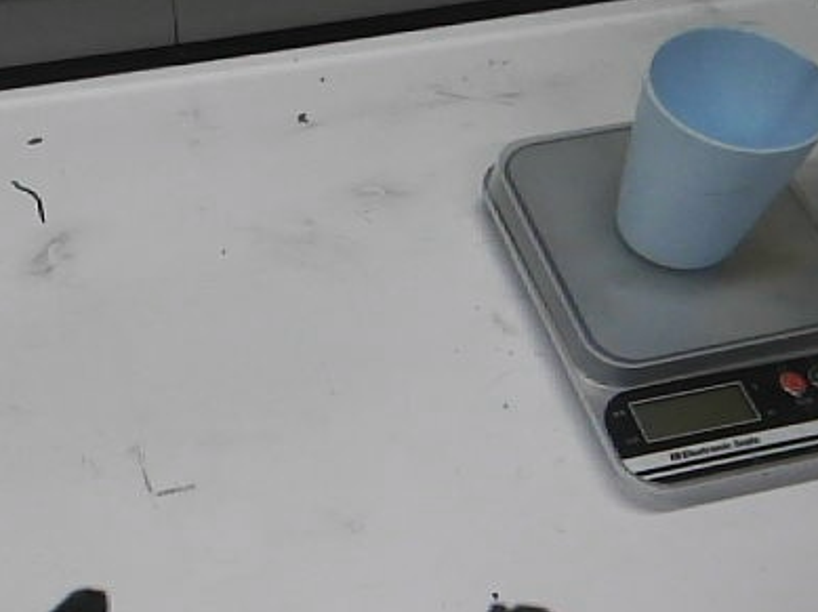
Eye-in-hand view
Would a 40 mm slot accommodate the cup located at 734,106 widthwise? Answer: No
